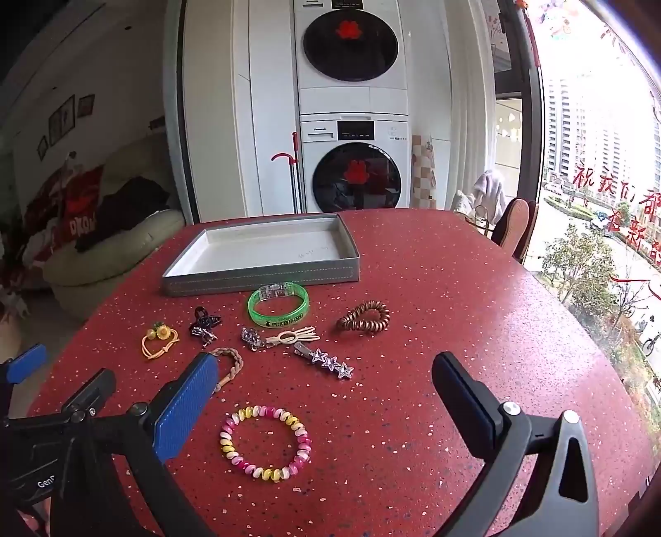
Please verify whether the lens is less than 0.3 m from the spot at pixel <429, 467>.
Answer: yes
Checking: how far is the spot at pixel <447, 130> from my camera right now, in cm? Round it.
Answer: The camera is 127 cm from the spot at pixel <447, 130>.
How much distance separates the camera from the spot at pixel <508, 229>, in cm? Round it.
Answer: I'd estimate 71 cm.
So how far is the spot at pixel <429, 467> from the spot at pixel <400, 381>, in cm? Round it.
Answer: Around 9 cm, point to point.
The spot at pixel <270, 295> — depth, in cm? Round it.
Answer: Estimated at 33 cm.
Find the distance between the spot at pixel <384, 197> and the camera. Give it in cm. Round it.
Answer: Roughly 136 cm.
